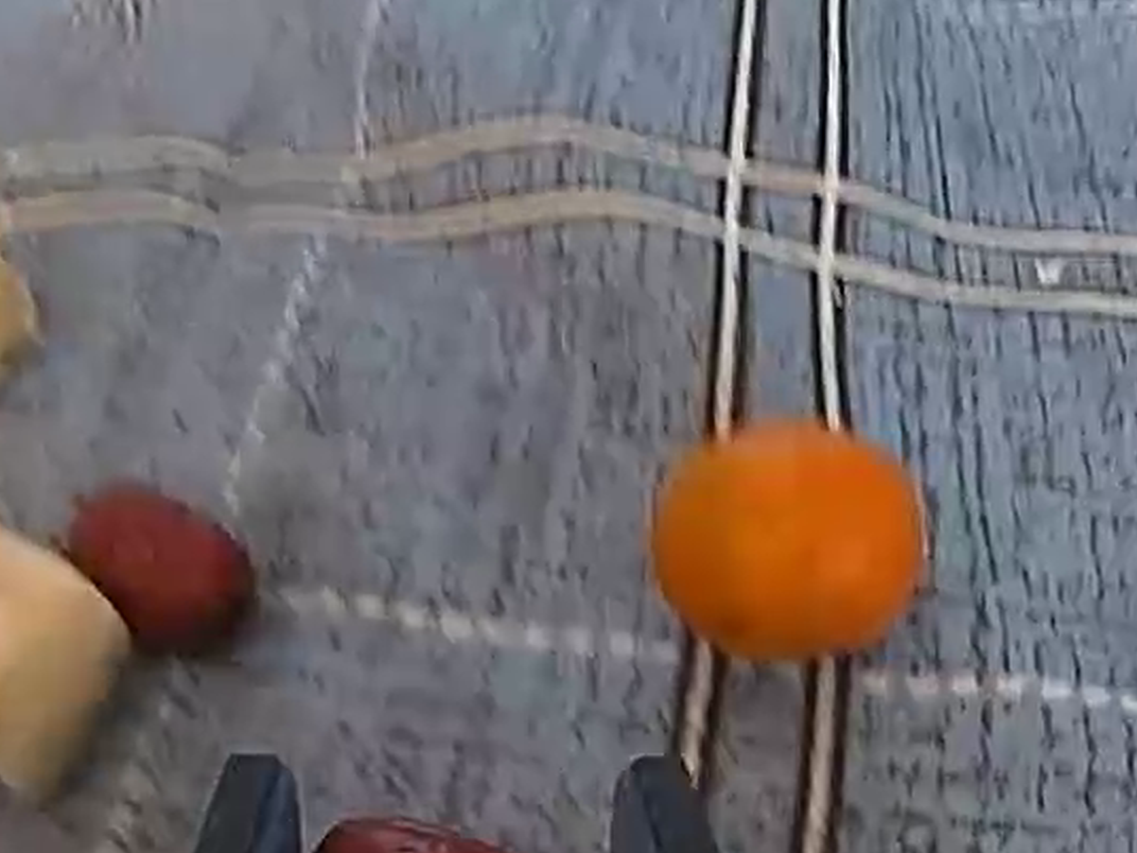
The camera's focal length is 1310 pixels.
### gripper aperture needed for the orange seen at <783, 533> in centimeters?
3.1

### Depth estimate for the orange seen at <783, 533>, please. (in centimeters)
13.9

